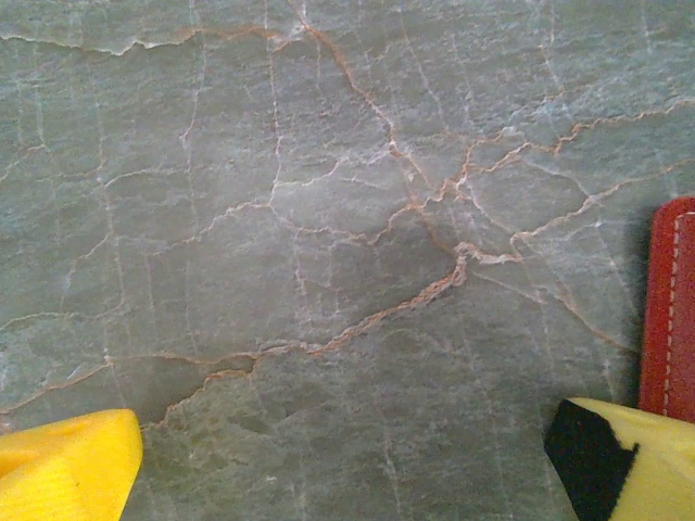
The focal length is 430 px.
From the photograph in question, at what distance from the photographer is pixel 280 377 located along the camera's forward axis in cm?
10.0

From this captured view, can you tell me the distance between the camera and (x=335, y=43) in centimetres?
10.0

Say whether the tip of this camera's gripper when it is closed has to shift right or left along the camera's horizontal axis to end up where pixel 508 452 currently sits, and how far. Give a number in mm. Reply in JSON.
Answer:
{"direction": "right", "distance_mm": 35}

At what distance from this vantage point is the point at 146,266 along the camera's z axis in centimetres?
10.4

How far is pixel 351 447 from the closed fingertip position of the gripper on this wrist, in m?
0.009

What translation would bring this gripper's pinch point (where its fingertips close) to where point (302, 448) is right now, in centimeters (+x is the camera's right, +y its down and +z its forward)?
(-1.0, 0.9, 0.5)

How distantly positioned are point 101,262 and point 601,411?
115mm

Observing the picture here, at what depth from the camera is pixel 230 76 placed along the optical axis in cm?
10.3

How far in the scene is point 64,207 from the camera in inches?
4.21

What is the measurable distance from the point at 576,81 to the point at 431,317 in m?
0.061

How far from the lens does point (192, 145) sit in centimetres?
10.3

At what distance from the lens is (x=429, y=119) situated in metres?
0.097

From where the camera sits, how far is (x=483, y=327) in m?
0.095

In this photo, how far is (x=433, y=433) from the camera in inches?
3.75

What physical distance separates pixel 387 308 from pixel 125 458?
64 mm

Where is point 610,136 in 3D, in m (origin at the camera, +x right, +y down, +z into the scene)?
(0.059, -0.027, 0.093)

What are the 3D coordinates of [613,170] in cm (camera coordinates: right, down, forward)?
(5.9, -2.0, 9.2)

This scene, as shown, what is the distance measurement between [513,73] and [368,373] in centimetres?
7.5

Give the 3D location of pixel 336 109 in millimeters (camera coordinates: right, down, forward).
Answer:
(-1, -36, 100)

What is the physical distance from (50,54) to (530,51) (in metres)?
0.118

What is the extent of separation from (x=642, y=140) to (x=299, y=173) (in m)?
0.076
